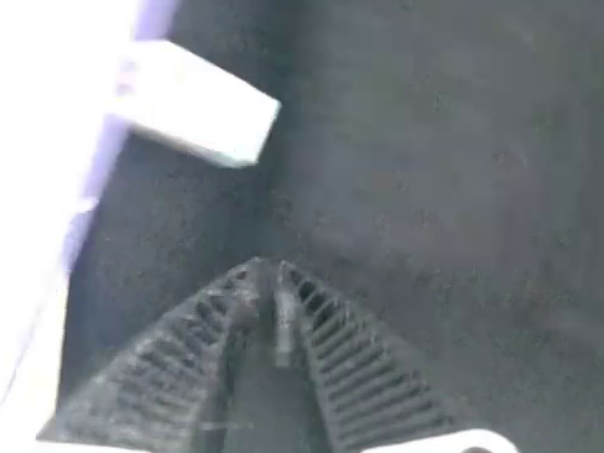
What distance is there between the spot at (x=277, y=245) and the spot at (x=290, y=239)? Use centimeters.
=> About 0.4cm.
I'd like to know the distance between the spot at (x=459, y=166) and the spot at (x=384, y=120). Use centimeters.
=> About 2.6cm.
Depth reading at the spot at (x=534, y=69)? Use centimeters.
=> About 16.2cm.
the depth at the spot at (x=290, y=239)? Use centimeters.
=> About 16.1cm.
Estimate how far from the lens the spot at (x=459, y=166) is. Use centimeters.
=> About 16.3cm.
